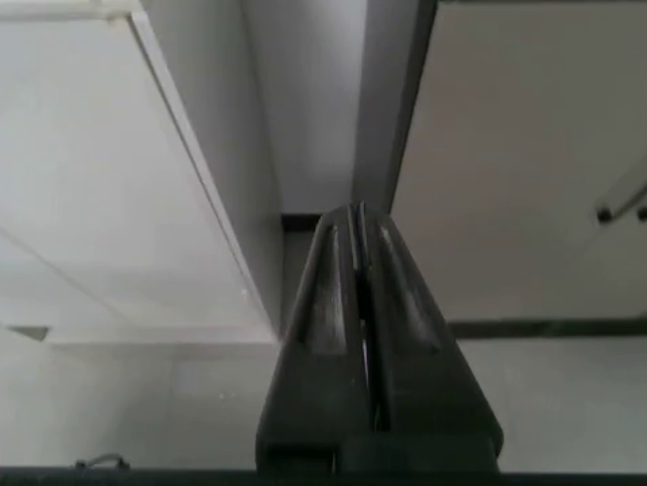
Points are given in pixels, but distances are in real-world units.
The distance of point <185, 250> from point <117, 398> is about twenty-four inches.
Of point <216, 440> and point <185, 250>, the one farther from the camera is point <216, 440>.
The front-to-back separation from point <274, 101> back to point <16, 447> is six inches.
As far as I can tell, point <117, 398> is forty inches from the camera.
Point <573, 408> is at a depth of forty-three inches.
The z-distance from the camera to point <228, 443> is forty inches.
